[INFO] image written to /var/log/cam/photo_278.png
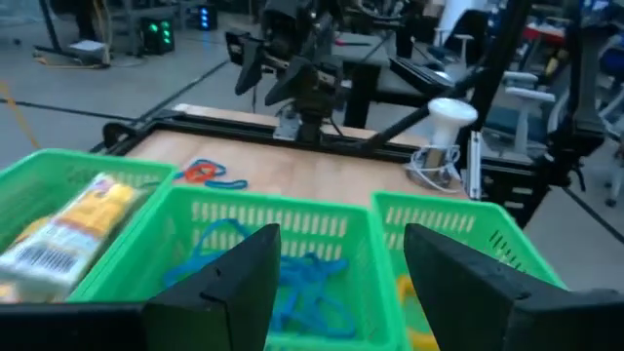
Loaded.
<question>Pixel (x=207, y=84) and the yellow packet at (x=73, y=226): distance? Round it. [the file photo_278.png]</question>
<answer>3.71 meters.</answer>
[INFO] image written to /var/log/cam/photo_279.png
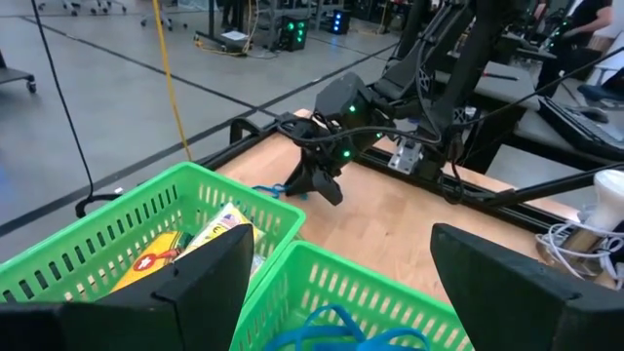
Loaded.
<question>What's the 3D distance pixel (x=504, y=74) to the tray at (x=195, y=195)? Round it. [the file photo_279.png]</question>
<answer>1.25 meters.</answer>
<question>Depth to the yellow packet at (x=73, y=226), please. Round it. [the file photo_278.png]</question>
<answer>0.18 meters.</answer>
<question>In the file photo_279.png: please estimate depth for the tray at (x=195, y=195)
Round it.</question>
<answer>0.26 meters.</answer>
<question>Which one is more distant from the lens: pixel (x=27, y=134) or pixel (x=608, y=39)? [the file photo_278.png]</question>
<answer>Pixel (x=27, y=134).</answer>
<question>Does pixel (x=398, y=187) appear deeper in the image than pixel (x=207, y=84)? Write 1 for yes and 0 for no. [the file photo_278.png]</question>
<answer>0</answer>
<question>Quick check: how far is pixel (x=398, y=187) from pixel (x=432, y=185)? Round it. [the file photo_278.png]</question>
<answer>0.07 meters.</answer>
